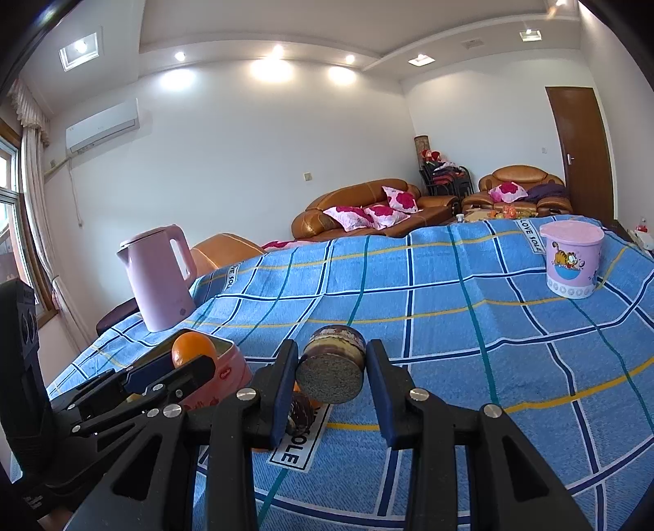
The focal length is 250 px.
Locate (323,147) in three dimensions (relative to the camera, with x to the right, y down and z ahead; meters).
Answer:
(-0.076, -1.678, 2.818)

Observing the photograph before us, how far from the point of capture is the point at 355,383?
110 millimetres

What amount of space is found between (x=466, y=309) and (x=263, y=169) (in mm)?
2639

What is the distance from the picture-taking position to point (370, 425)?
0.572 ft

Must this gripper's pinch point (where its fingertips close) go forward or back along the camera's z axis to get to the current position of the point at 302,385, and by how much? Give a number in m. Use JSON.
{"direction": "back", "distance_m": 0.018}

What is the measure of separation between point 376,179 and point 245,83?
2.224 meters

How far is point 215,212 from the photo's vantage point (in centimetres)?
220.9

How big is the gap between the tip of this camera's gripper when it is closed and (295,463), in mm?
109

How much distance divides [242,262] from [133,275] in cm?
26.2

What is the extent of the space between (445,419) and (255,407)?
0.061m

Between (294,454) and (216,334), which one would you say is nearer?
(294,454)

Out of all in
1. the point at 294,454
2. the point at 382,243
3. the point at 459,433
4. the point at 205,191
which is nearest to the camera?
the point at 459,433

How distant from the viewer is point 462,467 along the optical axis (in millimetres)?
106

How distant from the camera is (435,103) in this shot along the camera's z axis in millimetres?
3260

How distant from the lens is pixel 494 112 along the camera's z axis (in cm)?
258.6

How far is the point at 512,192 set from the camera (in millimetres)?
2384

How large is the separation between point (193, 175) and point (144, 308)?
6.915ft

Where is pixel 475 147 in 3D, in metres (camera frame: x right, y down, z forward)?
(2.343, -2.152, 3.110)

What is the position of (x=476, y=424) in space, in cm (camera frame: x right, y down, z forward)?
(4.9, 4.8, 6.3)

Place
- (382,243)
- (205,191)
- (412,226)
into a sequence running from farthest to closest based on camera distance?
(412,226), (205,191), (382,243)

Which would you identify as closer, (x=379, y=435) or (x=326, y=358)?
(x=326, y=358)

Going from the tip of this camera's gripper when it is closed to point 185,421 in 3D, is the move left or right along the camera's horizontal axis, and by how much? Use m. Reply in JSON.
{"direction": "left", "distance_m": 0.048}

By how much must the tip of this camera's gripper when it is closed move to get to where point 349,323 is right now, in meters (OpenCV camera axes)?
(0.024, 0.018, 0.196)

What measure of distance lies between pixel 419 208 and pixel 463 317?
10.313 feet

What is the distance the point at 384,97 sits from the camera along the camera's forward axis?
3.324 m

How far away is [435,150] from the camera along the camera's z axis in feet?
12.117

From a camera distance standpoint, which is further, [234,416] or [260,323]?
[260,323]
